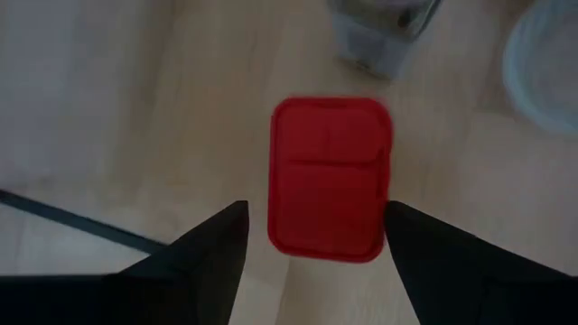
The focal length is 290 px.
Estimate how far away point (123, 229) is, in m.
0.233
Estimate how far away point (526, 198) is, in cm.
17.2
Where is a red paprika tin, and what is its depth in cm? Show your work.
Position in the image: (330, 177)
Edges: (326, 259), (332, 97)
Span in the image = √((332 − 326)² + (259 − 97)²) = 162 px
Physical span ≈ 6.3 cm
Depth = focal length × physical span / span in the image = 290 × 6.3 / 162 = 11.3 cm
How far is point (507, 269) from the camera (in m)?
0.059
